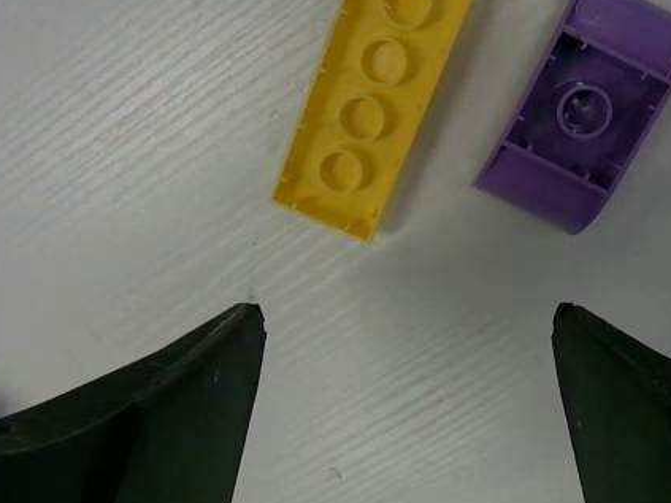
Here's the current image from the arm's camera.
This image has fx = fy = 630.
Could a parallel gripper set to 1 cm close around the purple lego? No
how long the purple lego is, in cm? 5.8 cm
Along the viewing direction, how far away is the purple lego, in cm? 15.2 cm
